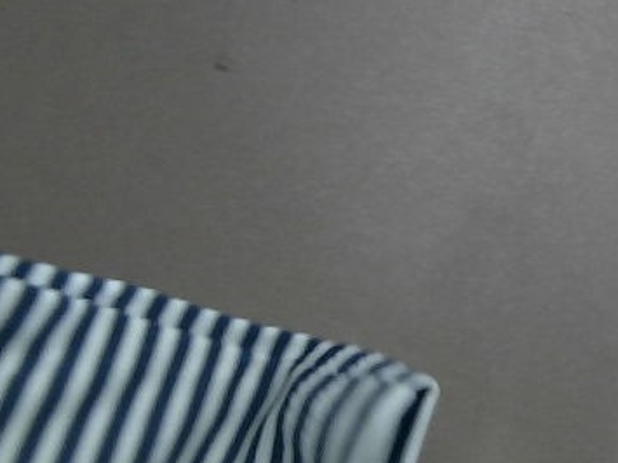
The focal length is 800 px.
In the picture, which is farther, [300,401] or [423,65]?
[423,65]

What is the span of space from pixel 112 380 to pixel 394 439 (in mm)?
54

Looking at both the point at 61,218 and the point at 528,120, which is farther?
the point at 528,120

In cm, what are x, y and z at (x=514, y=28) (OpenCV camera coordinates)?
(4.8, -4.7, 18.5)

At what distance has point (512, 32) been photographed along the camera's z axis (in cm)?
18.5

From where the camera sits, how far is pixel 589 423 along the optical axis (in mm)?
175

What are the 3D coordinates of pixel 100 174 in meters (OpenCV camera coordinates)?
(-0.040, -0.011, 0.162)

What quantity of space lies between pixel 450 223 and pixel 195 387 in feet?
0.212

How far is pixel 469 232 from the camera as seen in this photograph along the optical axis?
17.6 cm

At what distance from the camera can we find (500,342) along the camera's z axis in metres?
0.174

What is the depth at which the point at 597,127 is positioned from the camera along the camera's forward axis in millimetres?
186

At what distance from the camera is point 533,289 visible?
17.7 cm

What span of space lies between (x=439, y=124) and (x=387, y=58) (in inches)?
0.72

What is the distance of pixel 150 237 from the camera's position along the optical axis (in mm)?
162

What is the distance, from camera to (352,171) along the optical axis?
0.566 feet

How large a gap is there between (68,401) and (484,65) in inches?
4.43

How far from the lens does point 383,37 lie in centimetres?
17.8

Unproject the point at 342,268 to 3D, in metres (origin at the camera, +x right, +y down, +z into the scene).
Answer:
(0.007, 0.008, 0.169)

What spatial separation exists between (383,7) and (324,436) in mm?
93

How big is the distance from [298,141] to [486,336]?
0.192 feet
